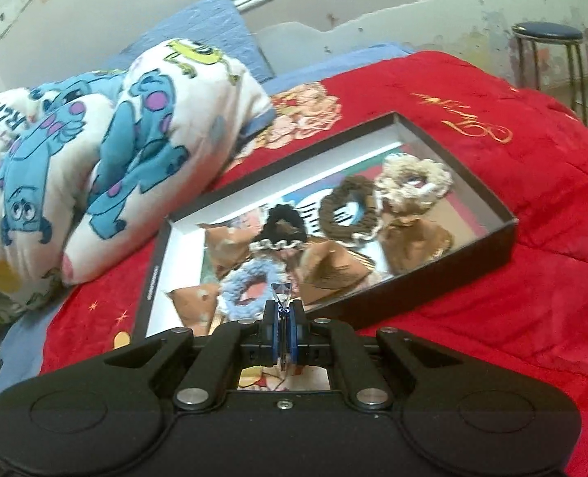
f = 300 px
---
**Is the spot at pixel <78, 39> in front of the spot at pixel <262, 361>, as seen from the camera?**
nope

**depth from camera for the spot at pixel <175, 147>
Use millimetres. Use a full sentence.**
The image puts the spot at pixel <175, 147> at a depth of 380 mm.

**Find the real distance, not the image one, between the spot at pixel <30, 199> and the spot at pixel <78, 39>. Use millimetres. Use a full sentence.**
Taking depth into account, the spot at pixel <30, 199> and the spot at pixel <78, 39> are 950 mm apart.

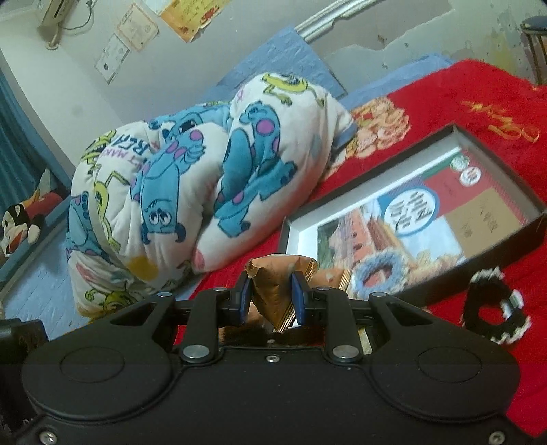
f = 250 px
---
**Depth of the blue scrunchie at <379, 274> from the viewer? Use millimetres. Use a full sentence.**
From where the picture was taken, the blue scrunchie at <379, 274> is about 241 mm away.

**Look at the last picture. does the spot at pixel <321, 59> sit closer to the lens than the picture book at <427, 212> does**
nope

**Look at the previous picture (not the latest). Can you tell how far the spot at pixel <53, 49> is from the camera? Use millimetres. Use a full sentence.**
The range from the camera to the spot at pixel <53, 49> is 770 mm.

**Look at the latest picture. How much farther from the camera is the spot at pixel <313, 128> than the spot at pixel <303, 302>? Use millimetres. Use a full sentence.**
The front-to-back separation from the spot at pixel <303, 302> back to the spot at pixel <313, 128> is 373 mm.

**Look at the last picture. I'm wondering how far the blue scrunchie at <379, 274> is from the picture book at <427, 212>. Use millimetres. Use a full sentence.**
The straight-line distance between the picture book at <427, 212> and the blue scrunchie at <379, 274> is 97 mm.

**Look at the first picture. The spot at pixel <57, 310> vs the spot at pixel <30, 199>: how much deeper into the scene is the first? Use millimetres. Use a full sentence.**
Subtracting the depth of the spot at pixel <30, 199> from that of the spot at pixel <57, 310> gives 89 mm.

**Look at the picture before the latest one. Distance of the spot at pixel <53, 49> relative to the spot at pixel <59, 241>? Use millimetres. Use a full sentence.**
Taking depth into account, the spot at pixel <59, 241> and the spot at pixel <53, 49> are 1055 mm apart.

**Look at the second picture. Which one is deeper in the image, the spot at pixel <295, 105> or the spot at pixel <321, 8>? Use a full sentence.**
Of the spot at pixel <321, 8> and the spot at pixel <295, 105>, the camera is farther from the spot at pixel <321, 8>.

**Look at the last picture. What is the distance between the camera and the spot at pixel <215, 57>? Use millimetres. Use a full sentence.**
The z-distance from the camera to the spot at pixel <215, 57> is 1011 mm.

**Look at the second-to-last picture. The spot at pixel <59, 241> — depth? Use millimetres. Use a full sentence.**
Seen from the camera, the spot at pixel <59, 241> lies at a depth of 397 mm.

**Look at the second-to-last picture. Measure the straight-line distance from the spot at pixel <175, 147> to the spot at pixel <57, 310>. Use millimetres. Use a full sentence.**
Between the spot at pixel <175, 147> and the spot at pixel <57, 310>, the distance is 388 mm.

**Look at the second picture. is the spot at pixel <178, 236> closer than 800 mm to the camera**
yep

